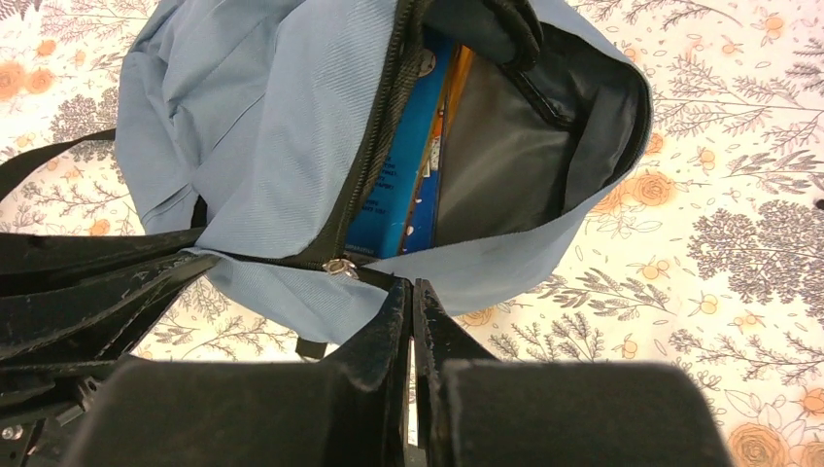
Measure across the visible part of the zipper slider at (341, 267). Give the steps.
Real size ~ 1.4 cm
Edges: (324, 263), (354, 270)
Size in the image = sqrt((354 - 324)**2 + (270 - 263)**2) = 31 px
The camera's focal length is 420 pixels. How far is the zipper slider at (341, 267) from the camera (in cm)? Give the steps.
Distance from the camera = focal length * real size / size in the image = 420 * 1.4 / 31 = 19.0 cm
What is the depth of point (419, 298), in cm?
12.4
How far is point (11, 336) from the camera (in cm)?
13.9
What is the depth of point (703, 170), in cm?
33.5
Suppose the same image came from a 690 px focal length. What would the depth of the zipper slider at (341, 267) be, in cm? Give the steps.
Distance from the camera = focal length * real size / size in the image = 690 * 1.4 / 31 = 31.2 cm
